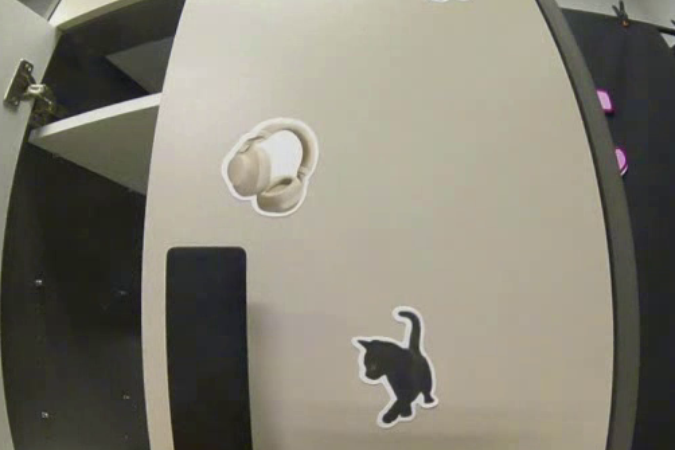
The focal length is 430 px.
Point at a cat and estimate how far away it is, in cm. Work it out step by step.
Position in the image: (394, 363)
Edges: (360, 375), (428, 359)
Size in the image = √((428 − 360)² + (375 − 359)²) = 70 px
Real size ≈ 3.6 cm
Distance from the camera = focal length × real size ÷ size in the image = 430 × 3.6 ÷ 70 = 22.1 cm
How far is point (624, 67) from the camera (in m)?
0.611
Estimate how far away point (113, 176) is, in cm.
50.5
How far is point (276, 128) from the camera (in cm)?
23.2
